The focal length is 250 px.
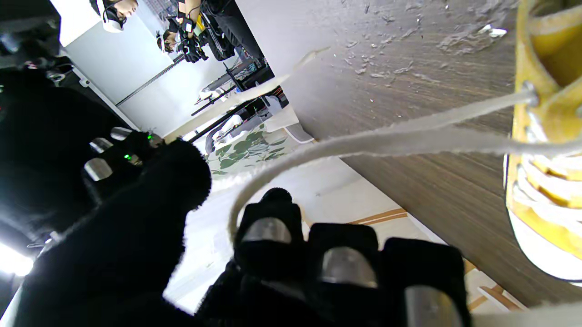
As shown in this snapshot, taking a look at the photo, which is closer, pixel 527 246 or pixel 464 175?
pixel 527 246

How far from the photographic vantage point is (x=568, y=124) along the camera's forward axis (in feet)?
0.332

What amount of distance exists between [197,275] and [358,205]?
1.153 feet

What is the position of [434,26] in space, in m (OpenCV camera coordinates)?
(0.128, -0.126, 0.206)

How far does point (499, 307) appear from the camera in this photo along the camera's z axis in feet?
0.954

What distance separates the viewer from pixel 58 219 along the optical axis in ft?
0.460

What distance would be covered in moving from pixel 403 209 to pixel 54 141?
47.7 centimetres

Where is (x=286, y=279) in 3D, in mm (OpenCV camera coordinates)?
(1, 31, 74)

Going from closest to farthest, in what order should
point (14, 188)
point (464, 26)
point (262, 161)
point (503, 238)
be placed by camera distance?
point (14, 188), point (464, 26), point (503, 238), point (262, 161)

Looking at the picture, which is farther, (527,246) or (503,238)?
(503,238)

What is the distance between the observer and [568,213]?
12.3 cm

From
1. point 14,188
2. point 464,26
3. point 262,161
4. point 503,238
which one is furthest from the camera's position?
point 262,161

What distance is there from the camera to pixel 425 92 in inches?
10.26

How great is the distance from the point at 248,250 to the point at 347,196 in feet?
1.550

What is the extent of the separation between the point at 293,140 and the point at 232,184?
0.796 ft

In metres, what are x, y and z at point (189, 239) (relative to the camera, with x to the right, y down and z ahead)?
(-0.221, 0.151, 0.595)

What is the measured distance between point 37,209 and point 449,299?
0.637 feet

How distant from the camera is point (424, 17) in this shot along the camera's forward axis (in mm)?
210

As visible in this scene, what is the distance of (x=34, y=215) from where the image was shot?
13.6cm

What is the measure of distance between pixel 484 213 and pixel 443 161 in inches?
2.76

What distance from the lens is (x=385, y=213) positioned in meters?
0.456

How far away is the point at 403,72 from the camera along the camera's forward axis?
0.273 meters
